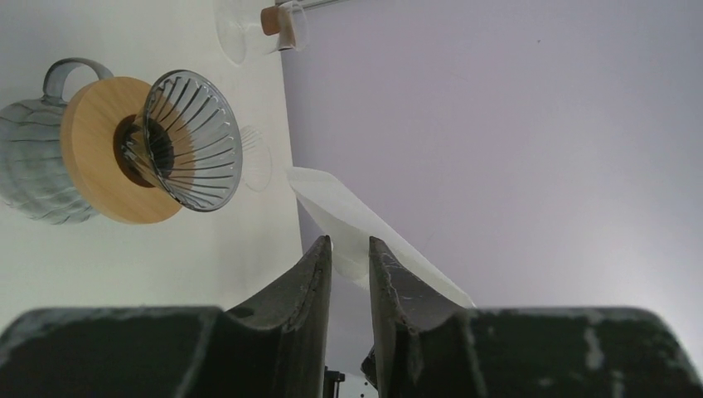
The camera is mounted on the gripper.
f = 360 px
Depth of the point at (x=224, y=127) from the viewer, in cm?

32.2 centimeters

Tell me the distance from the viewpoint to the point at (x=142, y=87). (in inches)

11.6 inches

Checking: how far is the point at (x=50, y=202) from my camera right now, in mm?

282 millimeters

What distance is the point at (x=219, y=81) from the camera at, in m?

0.580 meters

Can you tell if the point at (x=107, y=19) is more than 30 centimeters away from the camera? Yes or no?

yes

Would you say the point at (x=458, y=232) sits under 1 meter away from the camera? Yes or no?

yes

